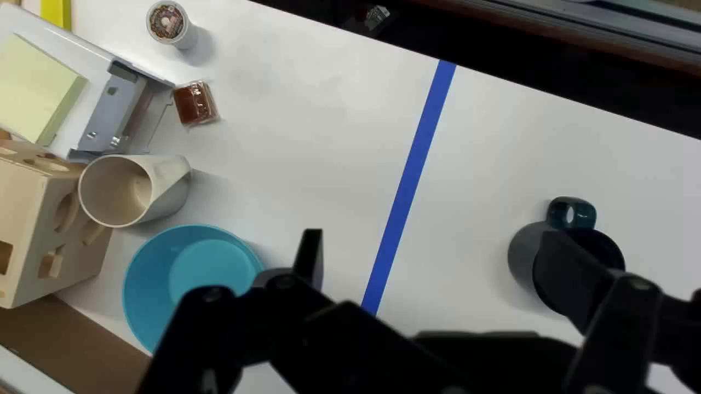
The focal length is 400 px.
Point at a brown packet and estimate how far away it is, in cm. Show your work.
Location: (194, 103)
Endpoints: (187, 83), (201, 124)
Size in the image = √((201 - 187)² + (124 - 83)²) = 43 px
Physical size ≈ 5.7 cm
Depth = focal length · physical size / size in the image = 400 · 5.7 / 43 = 53.0 cm
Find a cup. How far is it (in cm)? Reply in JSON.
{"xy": [523, 254], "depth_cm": 48.6}
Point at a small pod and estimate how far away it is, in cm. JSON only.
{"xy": [167, 23], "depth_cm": 50.6}
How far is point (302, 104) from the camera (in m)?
0.53
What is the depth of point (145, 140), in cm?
55.4
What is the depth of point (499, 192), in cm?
53.0
